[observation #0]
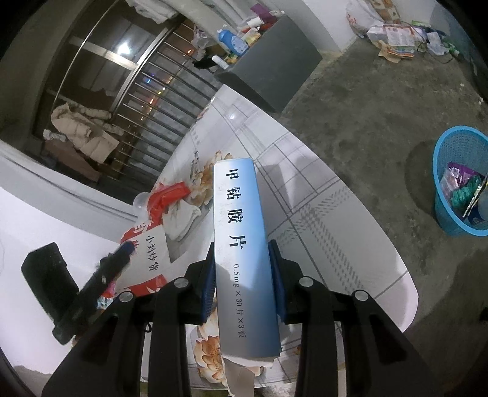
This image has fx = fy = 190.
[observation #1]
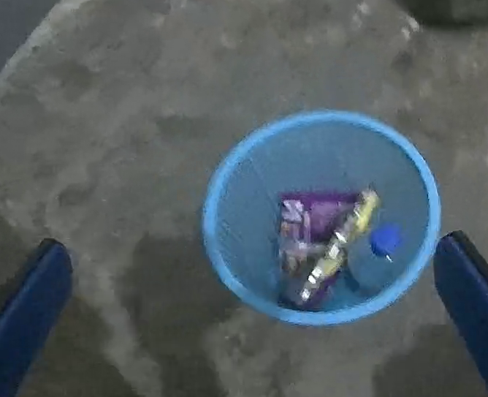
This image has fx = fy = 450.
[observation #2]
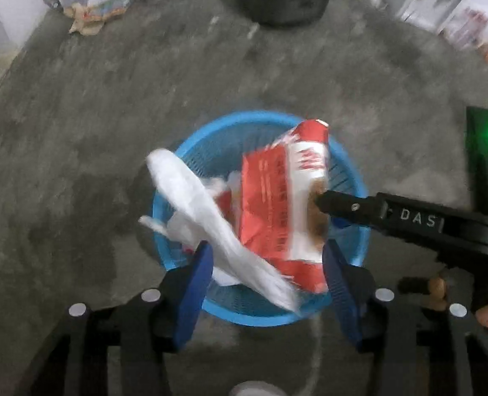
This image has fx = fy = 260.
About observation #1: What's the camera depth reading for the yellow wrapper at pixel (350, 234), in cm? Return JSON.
{"estimate_cm": 50.0}
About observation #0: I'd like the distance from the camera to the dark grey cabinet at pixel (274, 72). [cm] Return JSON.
{"estimate_cm": 86.5}
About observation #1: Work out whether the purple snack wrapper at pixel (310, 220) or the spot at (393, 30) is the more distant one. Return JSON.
{"estimate": "spot at (393, 30)"}
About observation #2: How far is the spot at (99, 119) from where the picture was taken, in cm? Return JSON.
{"estimate_cm": 53.0}
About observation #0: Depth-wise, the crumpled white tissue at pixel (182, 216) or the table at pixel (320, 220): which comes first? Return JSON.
{"estimate": "table"}
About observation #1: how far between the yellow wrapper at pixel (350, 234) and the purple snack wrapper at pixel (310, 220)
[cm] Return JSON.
{"estimate_cm": 9.5}
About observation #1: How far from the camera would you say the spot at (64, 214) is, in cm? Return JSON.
{"estimate_cm": 82.3}
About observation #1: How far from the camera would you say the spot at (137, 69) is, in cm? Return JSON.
{"estimate_cm": 97.4}
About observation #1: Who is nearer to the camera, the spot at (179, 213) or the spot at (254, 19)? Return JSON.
{"estimate": "spot at (179, 213)"}
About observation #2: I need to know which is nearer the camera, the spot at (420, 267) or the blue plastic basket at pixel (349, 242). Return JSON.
{"estimate": "blue plastic basket at pixel (349, 242)"}
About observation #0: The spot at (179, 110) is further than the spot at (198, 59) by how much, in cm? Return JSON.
{"estimate_cm": 68.1}
